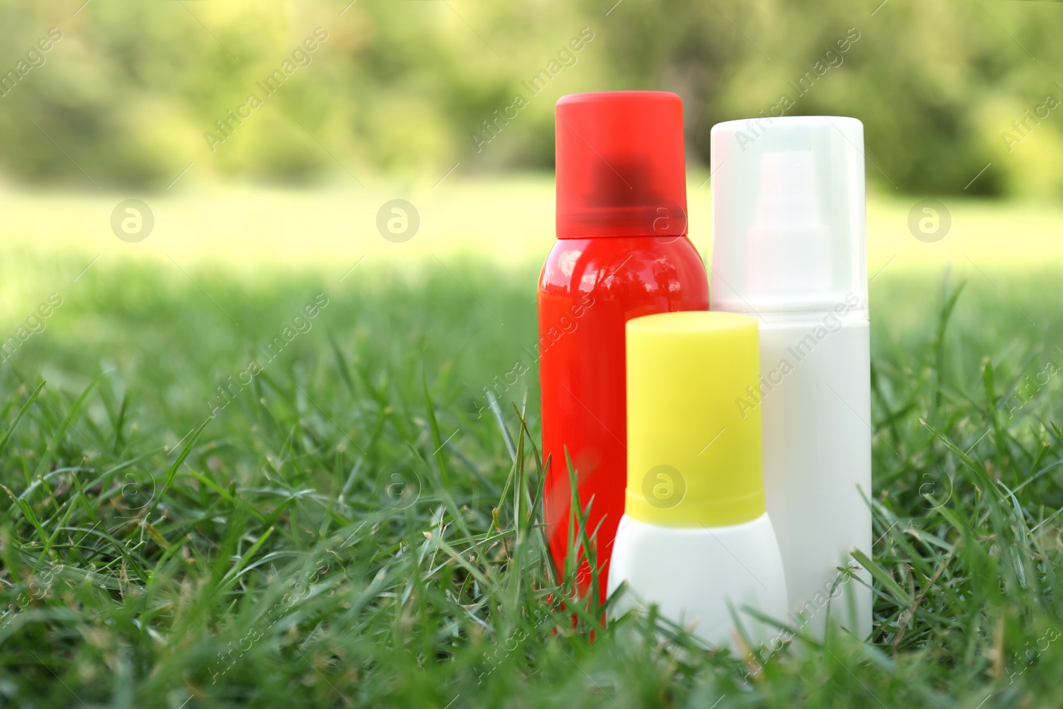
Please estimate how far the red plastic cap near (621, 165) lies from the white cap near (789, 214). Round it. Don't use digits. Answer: Five centimetres
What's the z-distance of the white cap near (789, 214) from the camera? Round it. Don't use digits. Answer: Thirty-six centimetres
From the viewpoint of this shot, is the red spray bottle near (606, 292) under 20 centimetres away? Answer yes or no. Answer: No
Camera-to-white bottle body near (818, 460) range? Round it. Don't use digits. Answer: Thirty-seven centimetres
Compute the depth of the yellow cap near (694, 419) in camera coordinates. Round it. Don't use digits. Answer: Thirty-four centimetres
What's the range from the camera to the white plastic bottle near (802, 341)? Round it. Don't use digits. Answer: Thirty-six centimetres
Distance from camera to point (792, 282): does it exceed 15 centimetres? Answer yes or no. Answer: Yes
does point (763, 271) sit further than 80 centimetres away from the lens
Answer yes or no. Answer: No
